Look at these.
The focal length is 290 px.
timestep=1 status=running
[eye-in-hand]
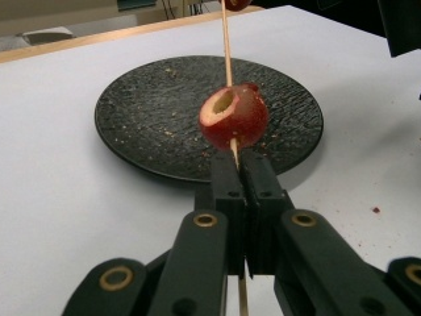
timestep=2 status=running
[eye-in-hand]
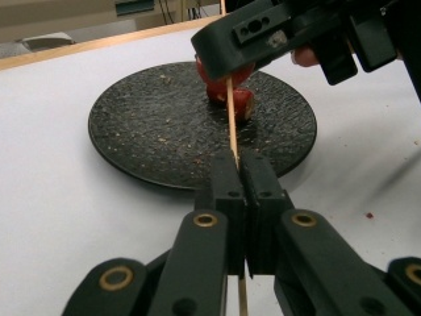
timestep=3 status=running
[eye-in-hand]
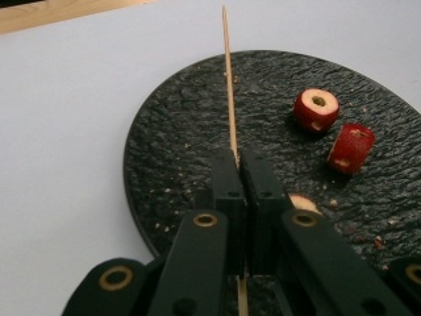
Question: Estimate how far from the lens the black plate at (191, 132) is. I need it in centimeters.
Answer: 19.0

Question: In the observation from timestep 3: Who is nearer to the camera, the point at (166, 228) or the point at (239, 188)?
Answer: point at (239, 188)

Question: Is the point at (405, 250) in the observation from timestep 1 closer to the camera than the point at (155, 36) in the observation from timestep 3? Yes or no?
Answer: Yes.

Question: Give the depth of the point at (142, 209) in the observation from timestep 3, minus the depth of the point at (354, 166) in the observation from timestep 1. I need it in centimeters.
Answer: -10.3

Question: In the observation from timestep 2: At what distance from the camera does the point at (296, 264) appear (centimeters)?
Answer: 6.3

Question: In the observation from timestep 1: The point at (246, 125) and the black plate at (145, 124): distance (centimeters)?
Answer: 14.0

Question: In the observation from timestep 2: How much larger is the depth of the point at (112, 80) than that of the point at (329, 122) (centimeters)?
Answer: 4.6

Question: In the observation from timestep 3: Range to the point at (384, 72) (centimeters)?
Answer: 27.3

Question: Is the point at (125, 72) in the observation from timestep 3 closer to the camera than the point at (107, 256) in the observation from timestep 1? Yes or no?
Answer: No.

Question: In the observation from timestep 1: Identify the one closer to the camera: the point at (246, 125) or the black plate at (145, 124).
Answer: point at (246, 125)

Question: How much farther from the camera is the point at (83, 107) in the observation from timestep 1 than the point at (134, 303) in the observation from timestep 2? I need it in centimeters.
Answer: 24.2

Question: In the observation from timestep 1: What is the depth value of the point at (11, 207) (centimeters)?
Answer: 19.8

